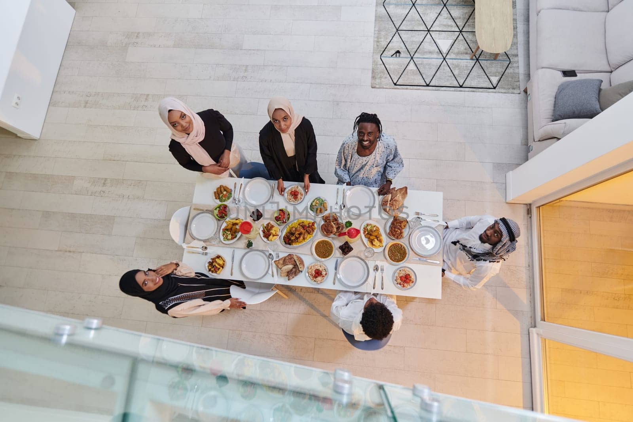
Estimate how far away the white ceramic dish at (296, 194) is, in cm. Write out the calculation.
Edges: (284, 194), (305, 194)
Physical span ≈ 19.9 cm
Span in pixels = 305 - 284 = 21 px
Focal length ≈ 320 px
Distance = focal length · physical span / span in pixels = 320 · 19.9 / 21 = 303.2 cm
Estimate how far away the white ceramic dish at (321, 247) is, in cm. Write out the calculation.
Edges: (311, 249), (334, 249)
Physical span ≈ 21.0 cm
Span in pixels = 334 - 311 = 23 px
Distance = focal length · physical span / span in pixels = 320 · 21.0 / 23 = 292.2 cm
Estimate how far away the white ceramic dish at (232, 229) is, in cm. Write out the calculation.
Edges: (230, 217), (230, 243)
Physical span ≈ 23.2 cm
Span in pixels = 243 - 217 = 26 px
Distance = focal length · physical span / span in pixels = 320 · 23.2 / 26 = 285.5 cm
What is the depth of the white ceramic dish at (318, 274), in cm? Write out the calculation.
Edges: (317, 261), (317, 285)
Physical span ≈ 20.5 cm
Span in pixels = 285 - 261 = 24 px
Distance = focal length · physical span / span in pixels = 320 · 20.5 / 24 = 273.3 cm
